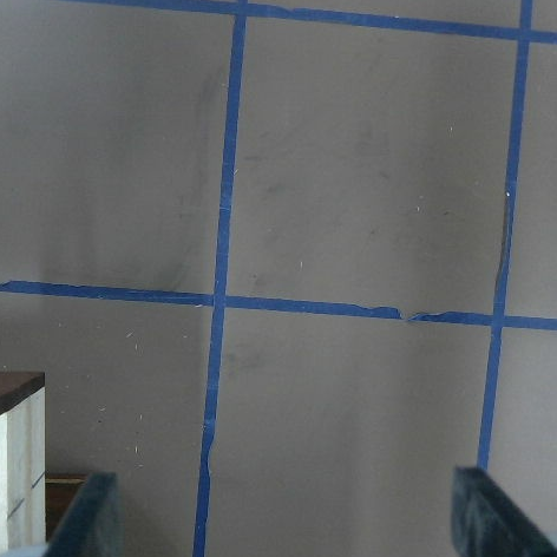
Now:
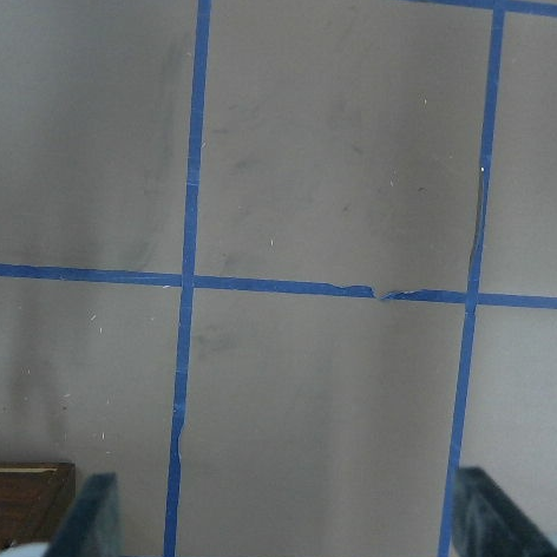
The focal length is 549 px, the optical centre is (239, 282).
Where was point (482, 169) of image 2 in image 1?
[507, 194]
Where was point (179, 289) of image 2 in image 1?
[211, 309]
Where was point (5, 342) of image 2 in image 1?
[45, 358]
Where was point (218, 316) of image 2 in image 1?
[249, 335]
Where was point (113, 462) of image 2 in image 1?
[145, 475]
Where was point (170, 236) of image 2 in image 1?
[203, 258]
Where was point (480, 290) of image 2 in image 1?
[506, 313]
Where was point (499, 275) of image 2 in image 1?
[525, 298]
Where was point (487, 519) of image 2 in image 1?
on the gripper
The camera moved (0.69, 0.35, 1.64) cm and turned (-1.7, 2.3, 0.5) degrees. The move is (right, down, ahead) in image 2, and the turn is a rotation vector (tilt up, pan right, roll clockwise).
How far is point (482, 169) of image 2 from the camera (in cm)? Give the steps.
Same point in image 1: (507, 194)
Lens distortion: small
Corrected for the turn = (507, 194) rotated by (1.7, -2.3, -0.5) degrees = (481, 177)
Parallax in y = 177 - 169 = 8 px, too small to triangulate
Estimated depth ≈ 45.1 cm
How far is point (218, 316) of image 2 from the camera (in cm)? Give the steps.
Same point in image 1: (249, 335)
Lens distortion: small
Corrected for the turn = (249, 335) rotated by (1.7, -2.3, -0.5) degrees = (227, 319)
Parallax in x = 227 - 218 = 9 px, too small to triangulate
Estimated depth ≈ 44.6 cm
